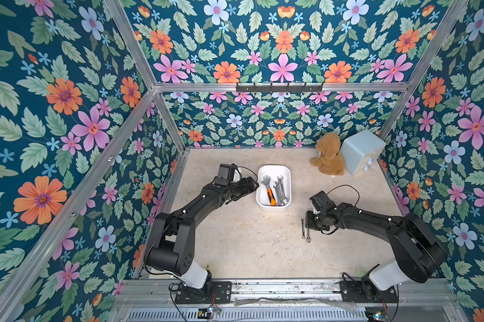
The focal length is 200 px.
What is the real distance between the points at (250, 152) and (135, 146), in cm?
57.8
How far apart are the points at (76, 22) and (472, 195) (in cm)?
136.8
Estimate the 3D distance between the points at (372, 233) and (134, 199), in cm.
91.3
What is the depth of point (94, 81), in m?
0.662
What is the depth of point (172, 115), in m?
1.091
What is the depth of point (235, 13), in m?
0.741
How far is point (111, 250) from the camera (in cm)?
73.4
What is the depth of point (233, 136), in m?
1.208
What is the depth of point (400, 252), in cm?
46.2
